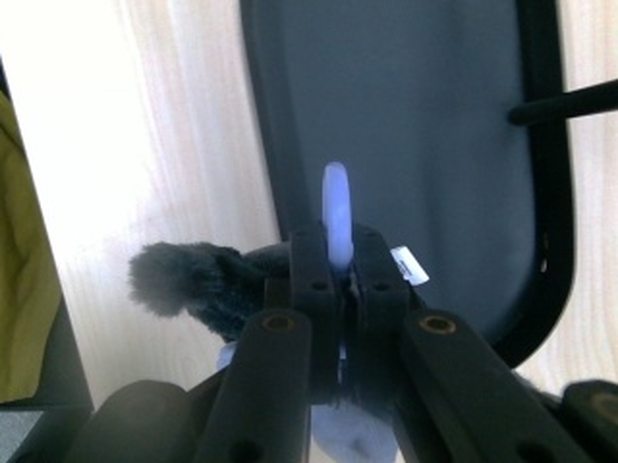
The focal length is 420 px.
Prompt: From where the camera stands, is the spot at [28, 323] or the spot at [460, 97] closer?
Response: The nearer one is the spot at [460, 97].

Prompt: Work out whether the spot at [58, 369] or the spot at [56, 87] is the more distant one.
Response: That would be the spot at [58, 369].

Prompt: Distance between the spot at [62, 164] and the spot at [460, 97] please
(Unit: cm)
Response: Somewhere around 24.3 centimetres.

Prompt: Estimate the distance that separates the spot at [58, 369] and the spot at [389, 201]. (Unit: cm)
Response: Roughly 32.5 centimetres.

